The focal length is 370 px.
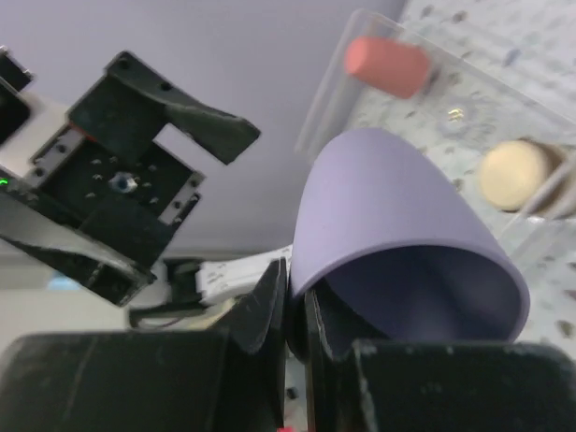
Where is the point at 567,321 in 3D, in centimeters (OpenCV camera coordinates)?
(30.7, 11.6, 38.9)

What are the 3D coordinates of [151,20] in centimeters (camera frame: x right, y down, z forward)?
(-20.8, -29.7, 56.3)

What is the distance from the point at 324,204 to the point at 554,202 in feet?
0.96

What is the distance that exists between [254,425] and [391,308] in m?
0.11

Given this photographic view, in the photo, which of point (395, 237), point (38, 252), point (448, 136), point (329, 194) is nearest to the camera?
point (395, 237)

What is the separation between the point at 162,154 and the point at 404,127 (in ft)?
1.56

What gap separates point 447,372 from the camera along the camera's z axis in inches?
1.23

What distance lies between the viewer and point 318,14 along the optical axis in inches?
25.22

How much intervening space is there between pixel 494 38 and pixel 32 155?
54.5 centimetres

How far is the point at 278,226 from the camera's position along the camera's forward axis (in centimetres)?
92.1

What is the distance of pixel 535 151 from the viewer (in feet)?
1.01

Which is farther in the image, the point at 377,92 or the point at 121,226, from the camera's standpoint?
the point at 377,92

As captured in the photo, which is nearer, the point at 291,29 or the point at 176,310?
the point at 176,310

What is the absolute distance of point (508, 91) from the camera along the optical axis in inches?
18.30

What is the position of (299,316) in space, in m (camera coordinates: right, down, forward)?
(0.003, 0.030, 0.108)

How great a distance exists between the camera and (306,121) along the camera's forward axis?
0.75 meters

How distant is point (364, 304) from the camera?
0.16 meters

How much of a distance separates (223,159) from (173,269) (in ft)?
1.25

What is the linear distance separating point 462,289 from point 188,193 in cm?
19.4

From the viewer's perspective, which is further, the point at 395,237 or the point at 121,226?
the point at 121,226

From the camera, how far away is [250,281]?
0.53 meters

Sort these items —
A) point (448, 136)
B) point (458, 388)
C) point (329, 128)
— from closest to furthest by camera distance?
point (458, 388) → point (448, 136) → point (329, 128)

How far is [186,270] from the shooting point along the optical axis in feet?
1.89
